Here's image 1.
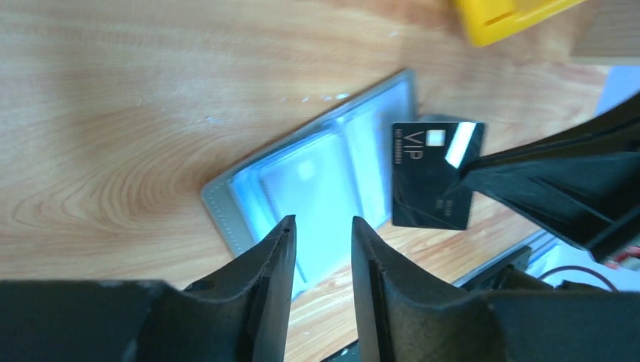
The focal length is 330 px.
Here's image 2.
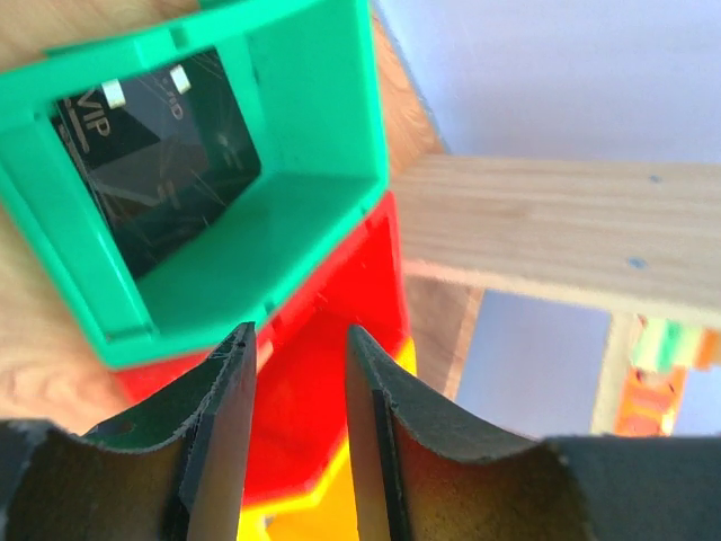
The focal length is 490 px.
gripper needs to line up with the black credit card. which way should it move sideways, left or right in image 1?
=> Right
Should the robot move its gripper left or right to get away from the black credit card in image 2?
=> Right
